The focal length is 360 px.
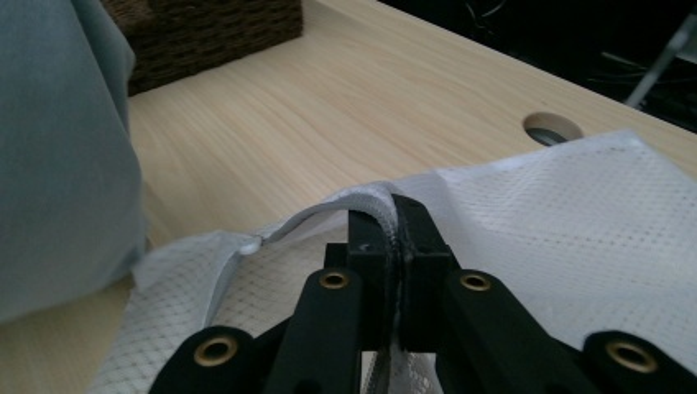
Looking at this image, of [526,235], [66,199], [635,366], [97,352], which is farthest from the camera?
[526,235]

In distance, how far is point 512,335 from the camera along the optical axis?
55 millimetres

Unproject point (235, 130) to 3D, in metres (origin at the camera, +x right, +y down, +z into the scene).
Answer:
(-0.095, -0.056, 0.302)

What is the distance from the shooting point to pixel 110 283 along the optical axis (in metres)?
0.212

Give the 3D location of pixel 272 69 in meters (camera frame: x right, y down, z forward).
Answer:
(-0.077, -0.129, 0.361)

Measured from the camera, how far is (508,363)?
0.162 ft

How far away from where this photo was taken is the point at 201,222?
24.0 centimetres

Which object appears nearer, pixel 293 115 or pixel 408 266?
pixel 408 266

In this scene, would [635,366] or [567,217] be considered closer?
[635,366]

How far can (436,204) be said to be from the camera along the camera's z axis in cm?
24.2

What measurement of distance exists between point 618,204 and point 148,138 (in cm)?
35.4

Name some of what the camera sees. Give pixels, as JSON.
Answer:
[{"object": "white mesh bag", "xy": [576, 214]}]

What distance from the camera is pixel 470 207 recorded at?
24.3 centimetres

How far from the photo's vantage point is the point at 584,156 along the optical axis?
261 millimetres

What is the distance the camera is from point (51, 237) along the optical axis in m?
0.142

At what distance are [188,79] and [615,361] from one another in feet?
1.256

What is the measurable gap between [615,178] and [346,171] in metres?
0.191

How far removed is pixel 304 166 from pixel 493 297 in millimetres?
222
